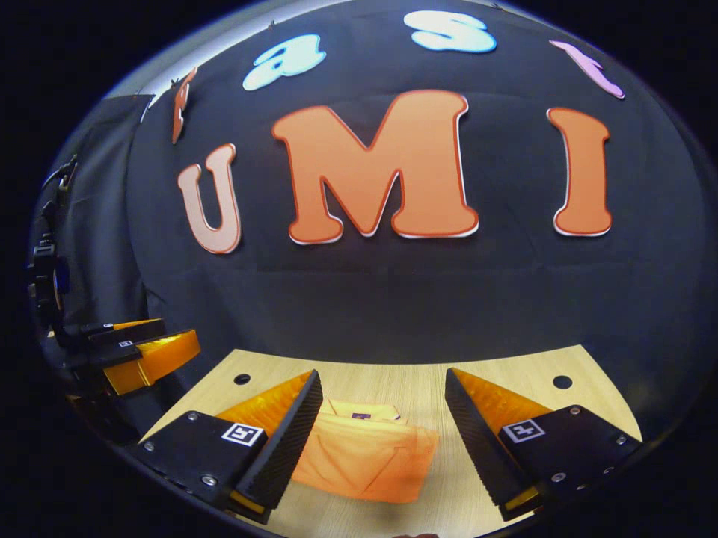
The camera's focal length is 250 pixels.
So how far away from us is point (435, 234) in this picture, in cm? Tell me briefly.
The estimated depth of point (435, 234) from the camera is 42.1 cm.

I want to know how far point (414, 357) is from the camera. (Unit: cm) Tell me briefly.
Point (414, 357) has a depth from the camera of 57.6 cm.

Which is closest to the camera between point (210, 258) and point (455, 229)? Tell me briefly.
Between point (210, 258) and point (455, 229), the one closer to the camera is point (455, 229).

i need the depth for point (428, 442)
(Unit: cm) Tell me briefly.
The depth of point (428, 442) is 32.4 cm.

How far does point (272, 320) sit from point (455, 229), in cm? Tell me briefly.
Point (455, 229) and point (272, 320) are 53.7 cm apart.

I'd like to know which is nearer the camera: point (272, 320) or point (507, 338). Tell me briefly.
Looking at point (272, 320) and point (507, 338), the camera sits closer to point (507, 338).

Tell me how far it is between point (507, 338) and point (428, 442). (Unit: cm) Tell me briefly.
From point (507, 338) to point (428, 442) it is 33.4 cm.

